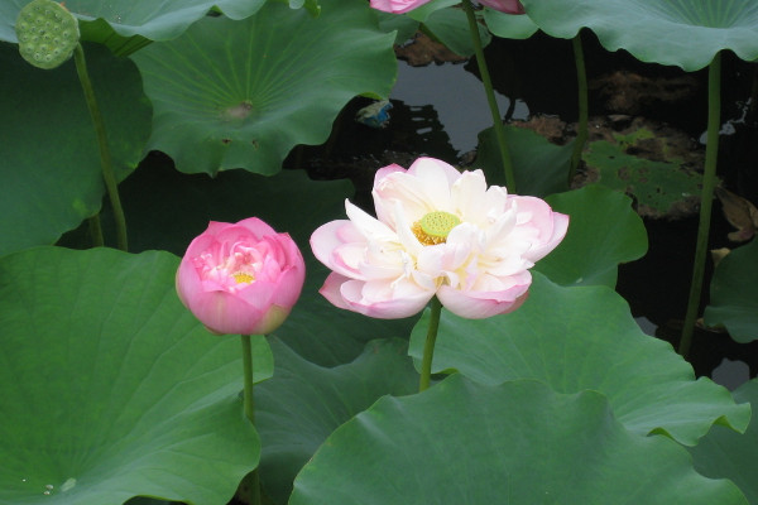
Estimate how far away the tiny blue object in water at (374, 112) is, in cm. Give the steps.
Edges: (356, 114), (389, 114)
Real size ≈ 5.1 cm
Size in the image = 389 - 356 = 33 px
Focal length ≈ 2940 px
Depth = focal length * real size / size in the image = 2940 * 5.1 / 33 = 454.4 cm
